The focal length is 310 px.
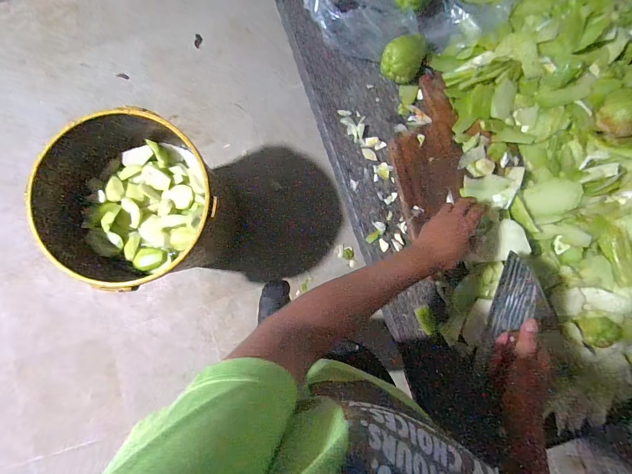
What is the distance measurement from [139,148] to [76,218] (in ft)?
0.868

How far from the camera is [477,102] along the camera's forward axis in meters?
0.558

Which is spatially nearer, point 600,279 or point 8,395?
point 600,279

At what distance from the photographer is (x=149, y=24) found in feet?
4.224

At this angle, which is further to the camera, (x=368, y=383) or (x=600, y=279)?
(x=600, y=279)

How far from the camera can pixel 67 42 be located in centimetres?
147.8

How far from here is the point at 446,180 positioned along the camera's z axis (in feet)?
1.878

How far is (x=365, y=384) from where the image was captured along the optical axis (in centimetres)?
36.1

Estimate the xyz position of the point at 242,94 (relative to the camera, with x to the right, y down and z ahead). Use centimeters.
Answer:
(-31.6, -61.6, 133.0)

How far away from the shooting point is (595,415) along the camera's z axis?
52.7 centimetres

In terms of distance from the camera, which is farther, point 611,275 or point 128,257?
point 128,257

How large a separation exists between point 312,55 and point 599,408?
810mm

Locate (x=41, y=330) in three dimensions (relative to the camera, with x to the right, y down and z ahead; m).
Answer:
(-1.157, 0.396, 1.296)

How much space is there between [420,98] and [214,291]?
3.385 ft

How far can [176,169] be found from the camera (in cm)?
93.5

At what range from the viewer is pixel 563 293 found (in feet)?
1.730

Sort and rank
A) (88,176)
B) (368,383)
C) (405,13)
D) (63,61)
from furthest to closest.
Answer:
(63,61) → (88,176) → (405,13) → (368,383)

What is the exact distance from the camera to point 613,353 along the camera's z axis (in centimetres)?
50.6

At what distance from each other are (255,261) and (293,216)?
0.248 metres

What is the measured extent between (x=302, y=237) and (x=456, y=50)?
875 mm

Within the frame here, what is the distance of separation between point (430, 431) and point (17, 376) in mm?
1800

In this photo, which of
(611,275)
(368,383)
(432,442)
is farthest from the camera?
(611,275)

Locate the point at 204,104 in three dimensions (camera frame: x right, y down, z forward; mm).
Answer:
(-490, -586, 1353)
